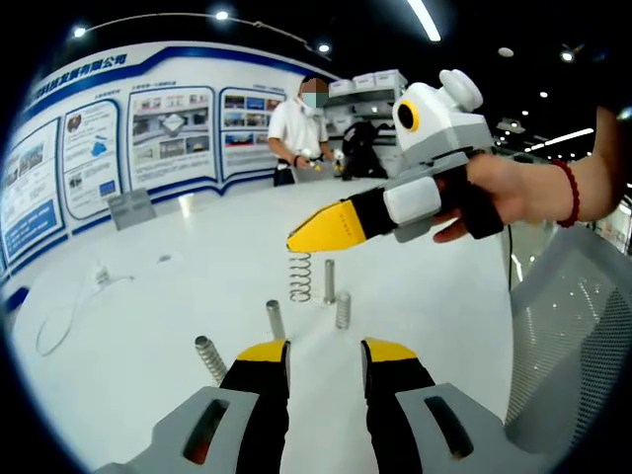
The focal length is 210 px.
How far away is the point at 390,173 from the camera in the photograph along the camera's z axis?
2.255m

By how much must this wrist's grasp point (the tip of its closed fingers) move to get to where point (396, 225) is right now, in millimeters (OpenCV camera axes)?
(41, -68, 3)

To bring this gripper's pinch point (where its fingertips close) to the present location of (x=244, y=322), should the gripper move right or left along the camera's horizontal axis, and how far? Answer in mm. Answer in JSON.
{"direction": "left", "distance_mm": 95}

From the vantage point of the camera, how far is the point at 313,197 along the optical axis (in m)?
0.933

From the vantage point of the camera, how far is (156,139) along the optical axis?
1.347 m

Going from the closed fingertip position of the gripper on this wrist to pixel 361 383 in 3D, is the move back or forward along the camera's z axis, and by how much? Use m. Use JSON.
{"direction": "forward", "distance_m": 0.035}

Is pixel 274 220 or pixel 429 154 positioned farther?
pixel 274 220

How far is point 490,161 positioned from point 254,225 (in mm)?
557

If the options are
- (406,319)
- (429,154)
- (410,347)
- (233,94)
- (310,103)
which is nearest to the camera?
(429,154)

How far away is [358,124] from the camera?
212.9 cm

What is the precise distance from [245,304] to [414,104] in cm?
28.7

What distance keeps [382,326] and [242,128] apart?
8.259 feet

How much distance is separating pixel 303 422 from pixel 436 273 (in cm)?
29.7

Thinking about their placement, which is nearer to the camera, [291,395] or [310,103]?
[291,395]

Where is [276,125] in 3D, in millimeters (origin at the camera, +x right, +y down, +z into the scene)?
(-317, -829, 1306)

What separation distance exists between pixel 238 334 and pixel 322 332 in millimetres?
95

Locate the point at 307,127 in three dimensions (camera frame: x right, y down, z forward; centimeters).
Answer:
(-10.3, -85.3, 139.8)

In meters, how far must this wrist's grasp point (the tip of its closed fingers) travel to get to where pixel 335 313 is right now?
0.129

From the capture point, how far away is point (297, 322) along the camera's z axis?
22.9cm

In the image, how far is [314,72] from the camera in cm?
249.7

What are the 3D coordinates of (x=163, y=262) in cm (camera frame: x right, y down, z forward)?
(-34.6, 4.4, 36.3)

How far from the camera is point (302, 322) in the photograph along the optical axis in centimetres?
22.9

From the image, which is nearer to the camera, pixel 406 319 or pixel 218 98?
pixel 406 319

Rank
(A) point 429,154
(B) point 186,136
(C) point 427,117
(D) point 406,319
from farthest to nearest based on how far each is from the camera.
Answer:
1. (B) point 186,136
2. (D) point 406,319
3. (A) point 429,154
4. (C) point 427,117

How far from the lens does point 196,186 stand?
1.858 meters

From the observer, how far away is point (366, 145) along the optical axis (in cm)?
217.6

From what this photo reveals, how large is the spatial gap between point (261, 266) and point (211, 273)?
0.300 ft
